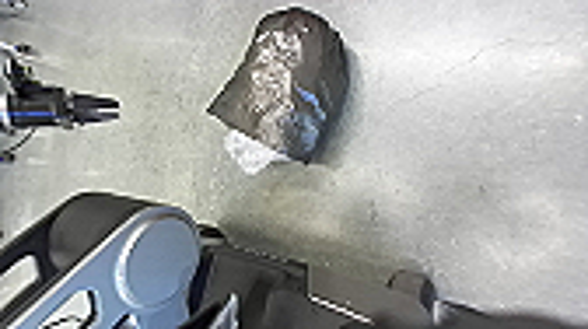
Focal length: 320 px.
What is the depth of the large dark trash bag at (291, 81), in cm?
70.8
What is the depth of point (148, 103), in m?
1.220
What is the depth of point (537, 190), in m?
0.568
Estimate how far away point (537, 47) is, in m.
0.583
